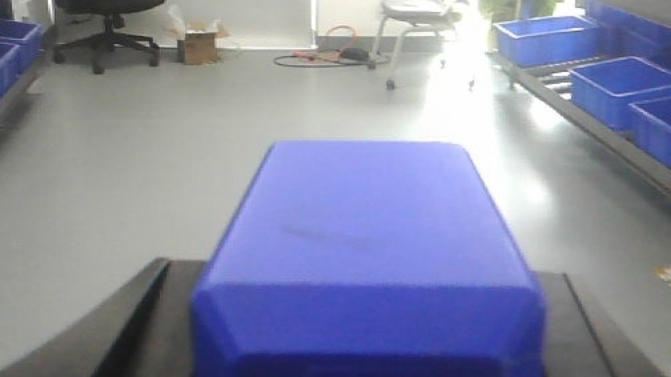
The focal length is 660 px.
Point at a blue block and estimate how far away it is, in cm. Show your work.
Location: (369, 307)
Opposite edges: (193, 329), (542, 329)
Size in the image = 542 - 193 = 349 px
Actual size ≈ 4.1 cm
Depth = focal length * actual size / size in the image = 660 * 4.1 / 349 = 7.8 cm
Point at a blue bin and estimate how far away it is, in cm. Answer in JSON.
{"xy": [615, 97], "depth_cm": 239.4}
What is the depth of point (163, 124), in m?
3.002
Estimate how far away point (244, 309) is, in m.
0.076
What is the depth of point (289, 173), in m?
0.107
